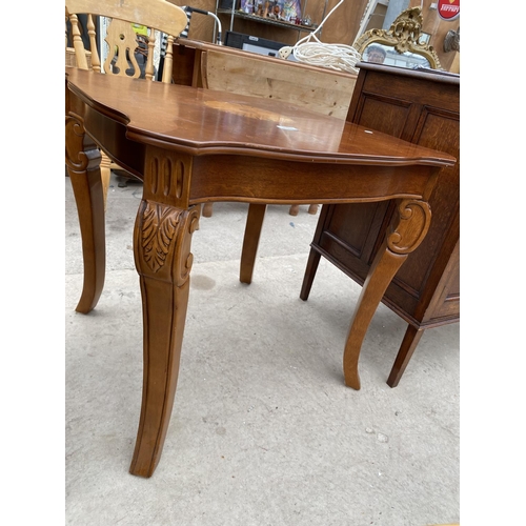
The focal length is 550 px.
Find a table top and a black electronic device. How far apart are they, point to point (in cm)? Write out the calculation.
Table top: at (237, 124), depth ≈ 121.2 cm
Black electronic device: at (255, 44), depth ≈ 360.1 cm
Offset across the image ≈ 113.0 cm
Depth offset = 360.1 − 121.2 = 238.9 cm
Distance = √(offset across the image² + depth offset²) = √(113.0² + 238.9²) = 264.3 cm
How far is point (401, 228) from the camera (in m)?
1.465
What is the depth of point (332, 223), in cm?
204.8
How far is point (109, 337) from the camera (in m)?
1.796
